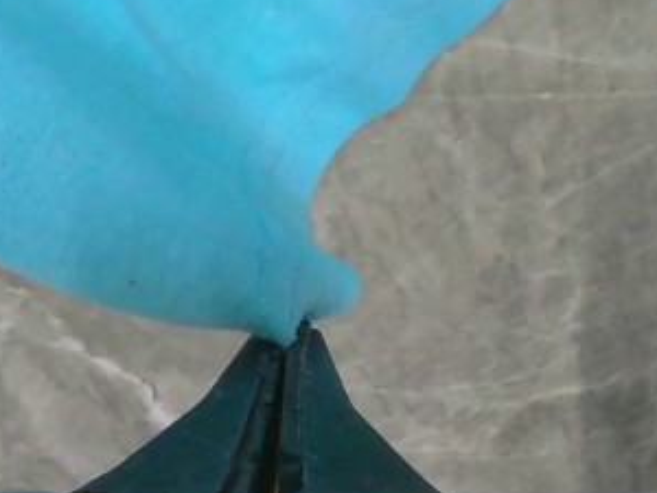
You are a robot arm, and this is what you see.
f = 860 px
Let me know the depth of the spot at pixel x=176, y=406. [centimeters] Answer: 23.4 centimeters
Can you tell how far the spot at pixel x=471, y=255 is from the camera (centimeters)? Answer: 23.5 centimeters
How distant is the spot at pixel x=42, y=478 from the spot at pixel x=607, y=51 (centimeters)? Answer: 18.6 centimeters
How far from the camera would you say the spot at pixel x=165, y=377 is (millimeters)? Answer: 228 millimeters
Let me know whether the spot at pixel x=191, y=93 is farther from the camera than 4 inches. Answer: Yep
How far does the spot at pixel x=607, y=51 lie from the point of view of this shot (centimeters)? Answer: 21.3 centimeters
